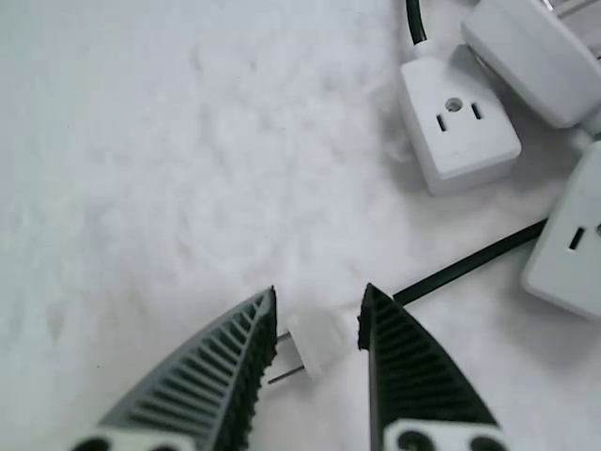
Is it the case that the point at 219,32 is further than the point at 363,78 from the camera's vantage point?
Yes

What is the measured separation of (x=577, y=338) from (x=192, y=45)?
7.01 inches

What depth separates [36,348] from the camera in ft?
0.561

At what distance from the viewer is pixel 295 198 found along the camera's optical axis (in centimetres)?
15.6

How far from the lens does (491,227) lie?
0.138m

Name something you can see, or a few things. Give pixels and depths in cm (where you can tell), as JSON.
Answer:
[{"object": "small white two-prong plug", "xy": [317, 343], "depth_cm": 13.9}, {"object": "black cord", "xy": [470, 268]}]

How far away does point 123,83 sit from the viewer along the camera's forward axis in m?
0.190

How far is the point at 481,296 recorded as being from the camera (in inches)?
5.27

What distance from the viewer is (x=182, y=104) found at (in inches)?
7.04

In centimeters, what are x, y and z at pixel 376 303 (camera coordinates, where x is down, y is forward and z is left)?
(2.3, 11.7, -2.3)

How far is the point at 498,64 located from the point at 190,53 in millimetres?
122

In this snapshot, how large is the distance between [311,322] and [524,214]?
0.077m

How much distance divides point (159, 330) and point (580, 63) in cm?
15.8

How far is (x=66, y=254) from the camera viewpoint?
0.580 ft

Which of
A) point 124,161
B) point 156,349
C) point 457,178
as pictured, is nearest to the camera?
point 457,178

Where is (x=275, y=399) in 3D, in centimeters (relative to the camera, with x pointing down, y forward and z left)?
(5.9, 14.2, 0.5)

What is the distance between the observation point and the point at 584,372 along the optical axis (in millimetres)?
123

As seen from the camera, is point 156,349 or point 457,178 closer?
point 457,178
